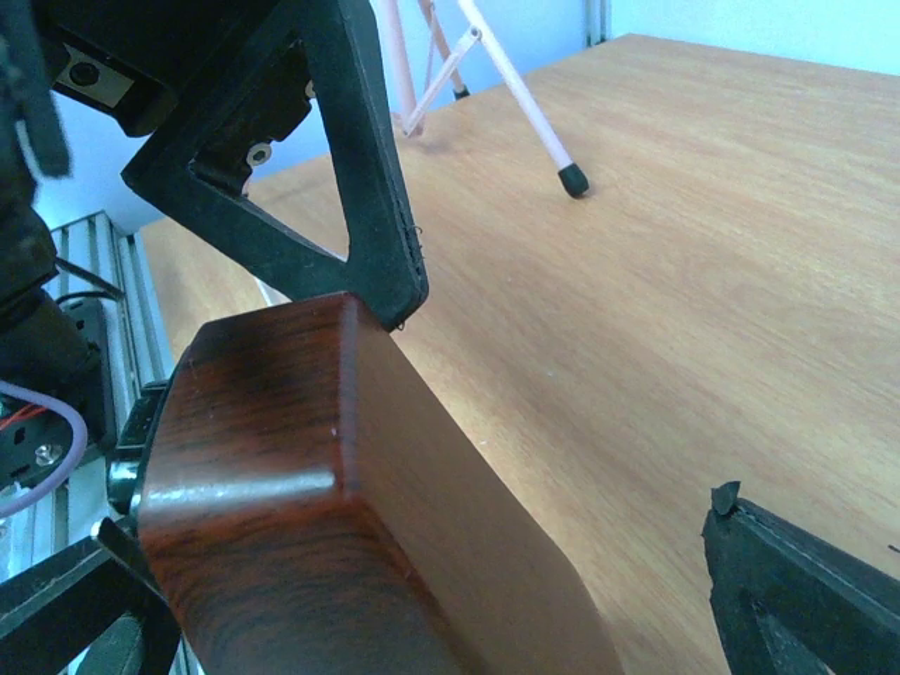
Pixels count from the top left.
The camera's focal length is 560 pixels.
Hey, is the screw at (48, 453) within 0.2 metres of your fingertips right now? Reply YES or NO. NO
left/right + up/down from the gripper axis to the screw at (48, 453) left: 0.245 metres / down: 0.139 metres
